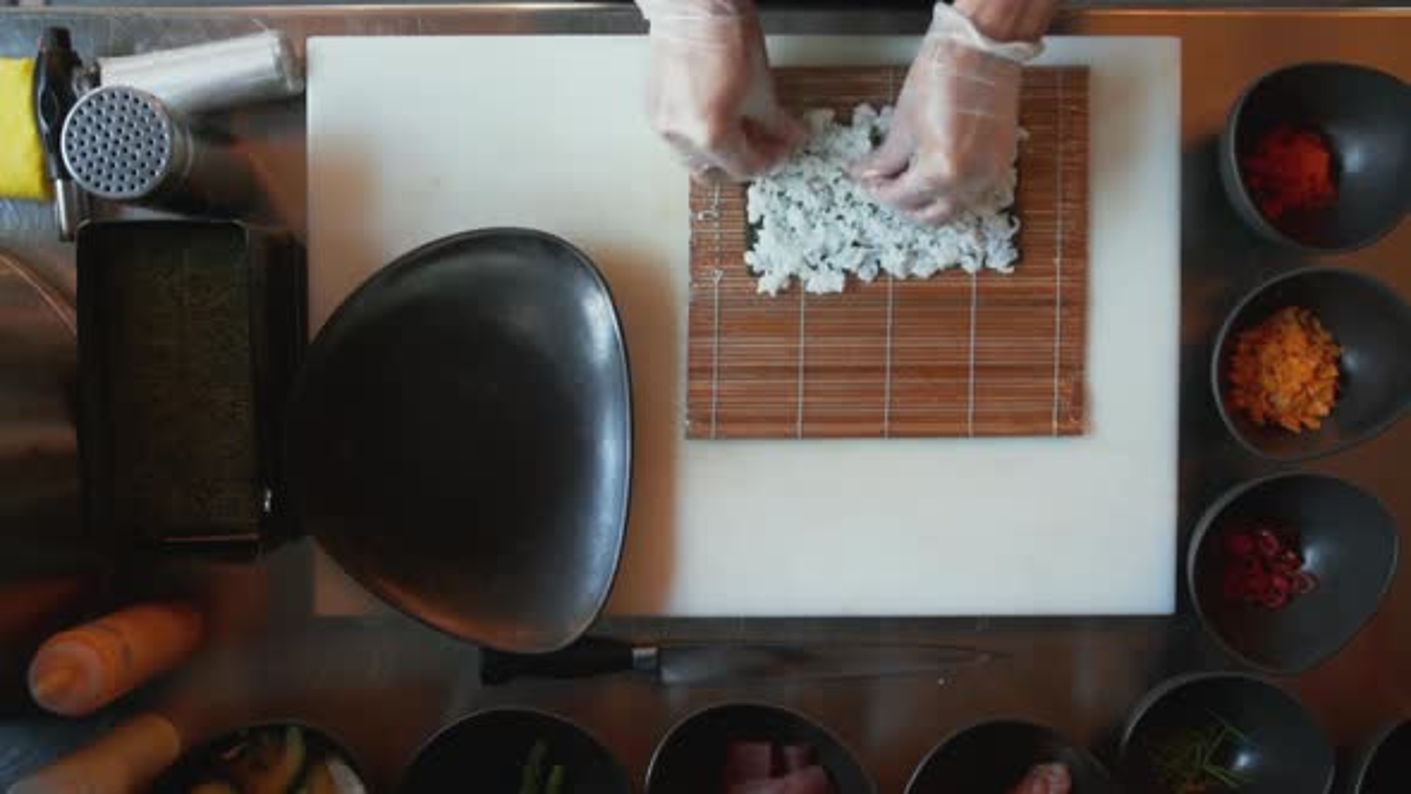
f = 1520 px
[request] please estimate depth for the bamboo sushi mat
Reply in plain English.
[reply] I'd say 39.9 in.
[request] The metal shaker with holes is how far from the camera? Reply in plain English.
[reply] 36.9 in from the camera.
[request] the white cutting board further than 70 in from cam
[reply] nope
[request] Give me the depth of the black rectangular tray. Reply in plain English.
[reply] The camera is 38.0 in from the black rectangular tray.
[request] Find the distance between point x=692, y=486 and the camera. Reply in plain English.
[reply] Estimated at 40.3 in.
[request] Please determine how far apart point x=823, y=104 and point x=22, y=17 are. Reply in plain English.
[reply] Best guess: 21.3 in.
